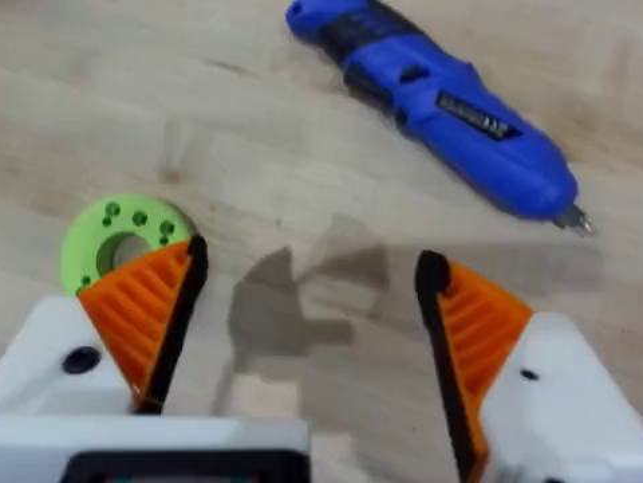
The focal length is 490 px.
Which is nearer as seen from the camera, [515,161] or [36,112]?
[515,161]

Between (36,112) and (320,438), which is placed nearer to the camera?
(320,438)

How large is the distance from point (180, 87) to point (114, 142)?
5.9cm

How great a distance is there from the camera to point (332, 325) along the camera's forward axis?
313 mm

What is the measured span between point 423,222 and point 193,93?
177 millimetres

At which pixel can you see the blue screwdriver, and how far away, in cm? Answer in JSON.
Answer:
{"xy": [442, 109], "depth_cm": 27.6}

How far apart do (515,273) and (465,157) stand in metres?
0.082

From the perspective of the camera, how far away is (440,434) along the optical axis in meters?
0.306

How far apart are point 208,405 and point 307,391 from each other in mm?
65

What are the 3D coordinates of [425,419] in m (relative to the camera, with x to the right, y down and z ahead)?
(0.064, 0.109, 0.307)

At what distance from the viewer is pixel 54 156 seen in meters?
0.332

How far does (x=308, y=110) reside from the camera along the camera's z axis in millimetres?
324

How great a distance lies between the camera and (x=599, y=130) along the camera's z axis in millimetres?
312

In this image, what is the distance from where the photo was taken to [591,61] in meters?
0.315

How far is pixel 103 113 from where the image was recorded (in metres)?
0.332

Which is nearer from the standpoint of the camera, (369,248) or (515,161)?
(515,161)

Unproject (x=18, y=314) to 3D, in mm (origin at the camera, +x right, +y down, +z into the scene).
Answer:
(-207, 50, 326)

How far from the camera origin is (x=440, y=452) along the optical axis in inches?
12.01
